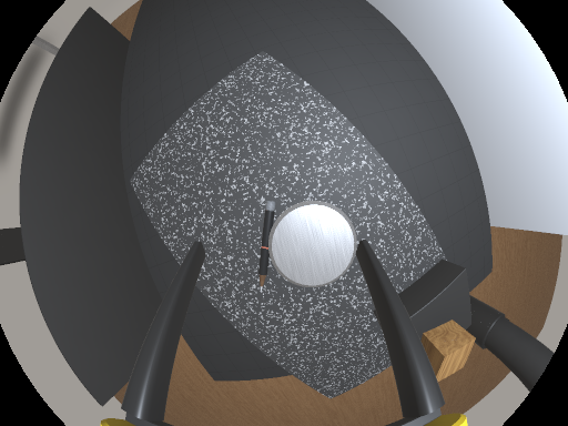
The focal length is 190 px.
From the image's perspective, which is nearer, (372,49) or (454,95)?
(372,49)

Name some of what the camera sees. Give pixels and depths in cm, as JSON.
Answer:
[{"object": "pen", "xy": [264, 246], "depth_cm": 19.9}, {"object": "cube", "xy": [442, 346], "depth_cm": 11.2}, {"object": "can", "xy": [312, 244], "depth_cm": 17.0}, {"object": "box", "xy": [438, 297], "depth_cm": 14.4}]

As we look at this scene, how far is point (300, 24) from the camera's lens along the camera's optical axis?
0.197 meters

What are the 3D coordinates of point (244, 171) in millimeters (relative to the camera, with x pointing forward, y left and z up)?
(209, 45, 47)

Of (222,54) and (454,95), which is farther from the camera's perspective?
(454,95)

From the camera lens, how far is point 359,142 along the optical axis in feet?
0.646

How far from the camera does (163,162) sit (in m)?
0.218

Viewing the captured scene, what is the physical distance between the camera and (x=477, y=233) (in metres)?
0.184

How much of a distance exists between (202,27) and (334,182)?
1.249 ft

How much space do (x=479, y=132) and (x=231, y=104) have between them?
1.861 feet

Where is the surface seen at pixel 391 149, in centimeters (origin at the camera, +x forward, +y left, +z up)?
(19.5, -12.9, 7.7)

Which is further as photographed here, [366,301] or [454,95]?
[454,95]

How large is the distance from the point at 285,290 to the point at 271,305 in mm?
28

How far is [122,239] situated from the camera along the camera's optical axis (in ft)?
1.368

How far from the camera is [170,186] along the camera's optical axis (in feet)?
0.714

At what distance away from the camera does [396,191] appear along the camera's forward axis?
19.5 cm

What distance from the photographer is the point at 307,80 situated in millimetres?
200

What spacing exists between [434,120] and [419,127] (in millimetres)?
36
